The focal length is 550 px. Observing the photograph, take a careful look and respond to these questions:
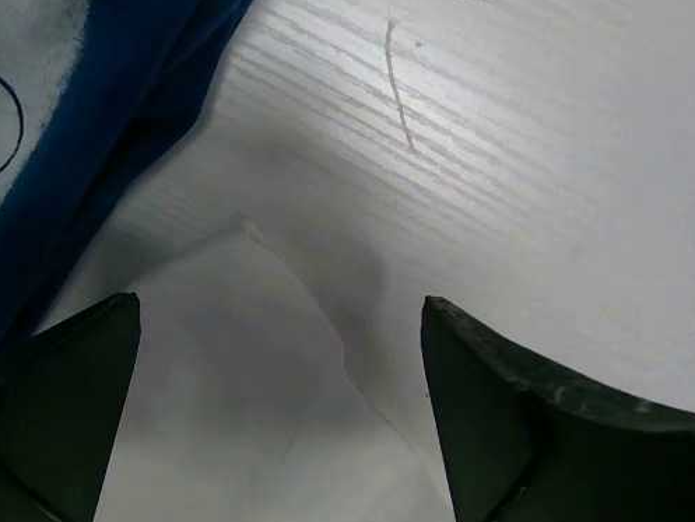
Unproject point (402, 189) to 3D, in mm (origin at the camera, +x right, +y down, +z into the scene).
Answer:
(17, -22, 174)

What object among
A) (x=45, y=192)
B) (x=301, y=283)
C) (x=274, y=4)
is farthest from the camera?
(x=301, y=283)

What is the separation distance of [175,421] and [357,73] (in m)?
0.131

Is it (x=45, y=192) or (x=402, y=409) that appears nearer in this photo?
(x=45, y=192)

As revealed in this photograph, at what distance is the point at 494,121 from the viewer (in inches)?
6.77

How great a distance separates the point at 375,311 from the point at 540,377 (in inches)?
3.74

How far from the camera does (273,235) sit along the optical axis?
6.85 inches

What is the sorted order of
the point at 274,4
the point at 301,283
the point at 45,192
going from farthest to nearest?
the point at 301,283
the point at 274,4
the point at 45,192

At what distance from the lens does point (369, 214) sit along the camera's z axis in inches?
6.92

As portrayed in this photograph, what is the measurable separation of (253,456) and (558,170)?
14.1 centimetres

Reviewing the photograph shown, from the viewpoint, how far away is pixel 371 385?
0.630 ft

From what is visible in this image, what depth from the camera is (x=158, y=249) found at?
0.171 meters

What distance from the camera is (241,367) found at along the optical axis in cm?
18.5

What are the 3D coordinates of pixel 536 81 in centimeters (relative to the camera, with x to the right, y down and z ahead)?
(5.7, -5.4, 17.0)

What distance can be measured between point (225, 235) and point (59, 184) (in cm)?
5.5

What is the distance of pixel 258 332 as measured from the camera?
0.182 metres

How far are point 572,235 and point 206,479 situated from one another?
0.497 ft

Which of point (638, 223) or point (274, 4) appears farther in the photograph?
point (638, 223)

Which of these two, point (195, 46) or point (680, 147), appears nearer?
point (195, 46)

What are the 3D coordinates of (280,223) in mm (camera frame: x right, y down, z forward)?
(-21, -12, 173)

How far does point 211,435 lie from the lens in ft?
0.627

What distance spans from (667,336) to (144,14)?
19.3 centimetres

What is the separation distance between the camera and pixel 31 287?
0.478ft
